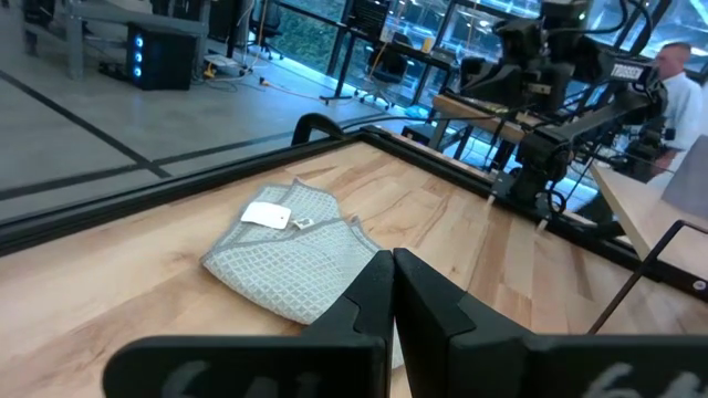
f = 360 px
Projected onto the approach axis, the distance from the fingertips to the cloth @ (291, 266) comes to 19 centimeters.
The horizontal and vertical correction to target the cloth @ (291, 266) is 7 centimeters to the left and 11 centimeters down.
